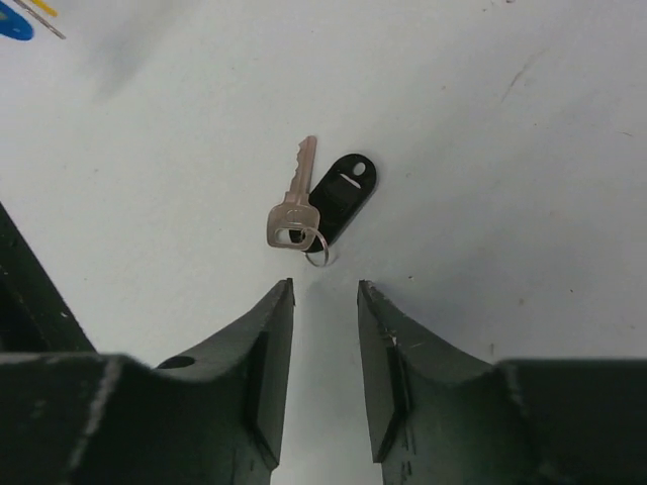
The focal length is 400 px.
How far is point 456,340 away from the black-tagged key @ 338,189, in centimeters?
The Euclidean distance from point 456,340 to the black-tagged key @ 338,189 measures 7.8 centimeters.

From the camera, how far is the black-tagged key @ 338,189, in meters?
Looking through the camera, the black-tagged key @ 338,189 is about 0.172 meters away.

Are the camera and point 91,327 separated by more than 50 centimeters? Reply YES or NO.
NO

